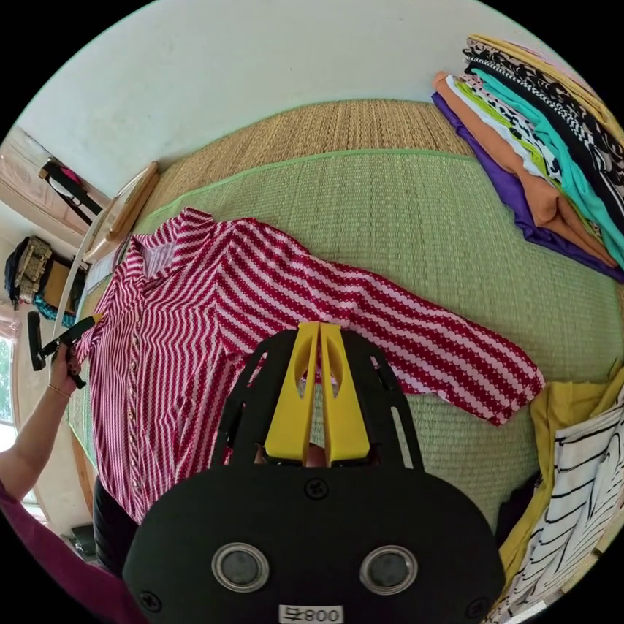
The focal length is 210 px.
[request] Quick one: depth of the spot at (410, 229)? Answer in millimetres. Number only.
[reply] 215
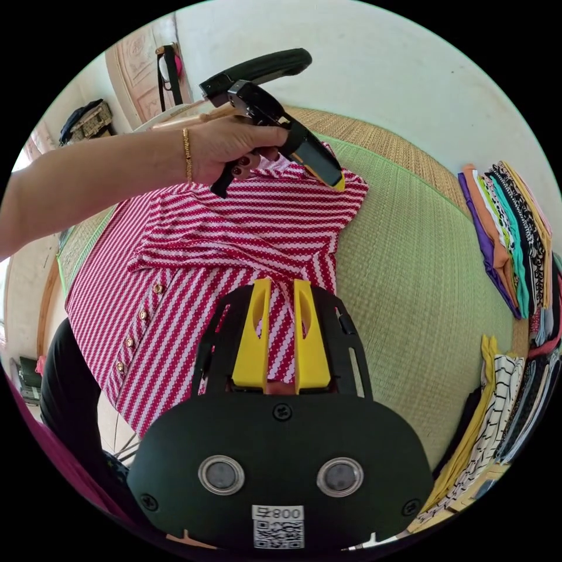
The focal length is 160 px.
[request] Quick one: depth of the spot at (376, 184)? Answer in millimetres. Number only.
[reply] 292
